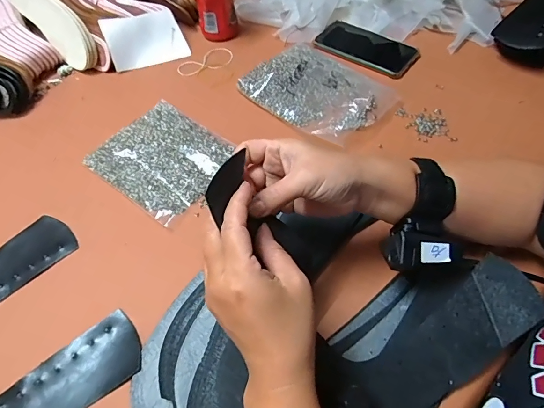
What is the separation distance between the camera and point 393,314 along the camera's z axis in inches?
13.93

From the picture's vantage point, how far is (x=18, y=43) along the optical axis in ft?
1.928

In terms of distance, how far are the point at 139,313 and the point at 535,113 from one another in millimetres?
766

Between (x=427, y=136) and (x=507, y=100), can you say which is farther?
(x=507, y=100)

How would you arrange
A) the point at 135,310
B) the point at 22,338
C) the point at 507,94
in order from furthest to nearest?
1. the point at 135,310
2. the point at 22,338
3. the point at 507,94

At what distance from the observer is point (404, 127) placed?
50.6 cm

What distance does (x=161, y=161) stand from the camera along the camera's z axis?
1.584 ft

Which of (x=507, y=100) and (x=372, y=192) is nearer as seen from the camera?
(x=372, y=192)

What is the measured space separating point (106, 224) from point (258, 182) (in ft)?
1.763

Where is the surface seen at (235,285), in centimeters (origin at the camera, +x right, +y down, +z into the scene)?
(-2.3, 5.2, 23.4)

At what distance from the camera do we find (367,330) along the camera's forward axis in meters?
0.353

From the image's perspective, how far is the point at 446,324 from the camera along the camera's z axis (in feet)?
1.083

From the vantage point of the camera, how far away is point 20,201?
0.695m

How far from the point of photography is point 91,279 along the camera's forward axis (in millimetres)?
718

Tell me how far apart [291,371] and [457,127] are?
518mm

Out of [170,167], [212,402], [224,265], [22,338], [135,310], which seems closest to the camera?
[224,265]

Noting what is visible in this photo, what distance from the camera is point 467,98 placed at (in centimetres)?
57.6

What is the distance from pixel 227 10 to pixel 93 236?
1.641 feet

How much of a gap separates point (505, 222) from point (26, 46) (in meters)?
0.708

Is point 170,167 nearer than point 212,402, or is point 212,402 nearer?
point 212,402

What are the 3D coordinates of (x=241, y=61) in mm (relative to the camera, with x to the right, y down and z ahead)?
(-51, -236, 614)

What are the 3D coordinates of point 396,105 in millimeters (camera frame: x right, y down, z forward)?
(179, -140, 530)

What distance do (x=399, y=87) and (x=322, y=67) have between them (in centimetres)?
13.8
